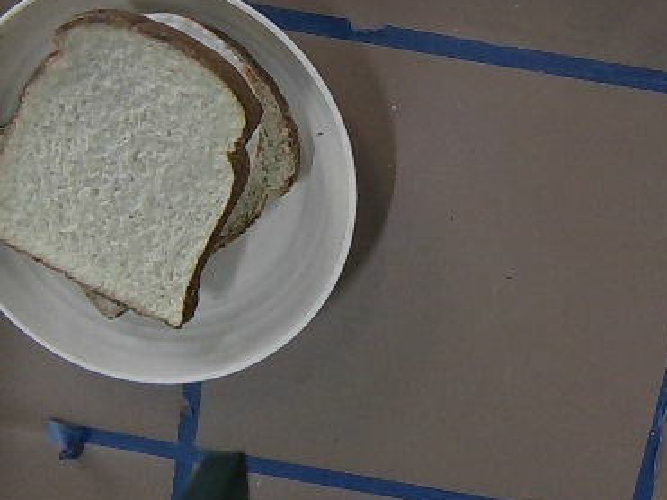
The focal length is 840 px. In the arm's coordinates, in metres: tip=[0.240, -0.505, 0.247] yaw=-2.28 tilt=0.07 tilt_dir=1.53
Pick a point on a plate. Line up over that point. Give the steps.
Plate: at (270, 281)
Spot straight below the gripper: (487, 203)
Offset right in the image ≈ -0.110 m
Offset up in the image ≈ -0.038 m
Image right, in the arm's axes = (cos(yaw), sin(yaw)) = (cos(-2.28), sin(-2.28)) = (-0.651, -0.759)
Image up, in the arm's axes = (-sin(yaw), cos(yaw)) = (0.759, -0.651)
Move = offset right × image right + offset up × image up = -0.110 × (-0.651, -0.759) + (-0.038) × (0.759, -0.651) = (0.043, 0.108) m
New position = tip + move = (0.240, -0.505) + (0.043, 0.108) = (0.283, -0.397) m
Distance to move = √(0.043² + 0.108²) = 0.116 m
Lined up before the move (within 0.02 m)? 0.116 ≥ 0.02, so no
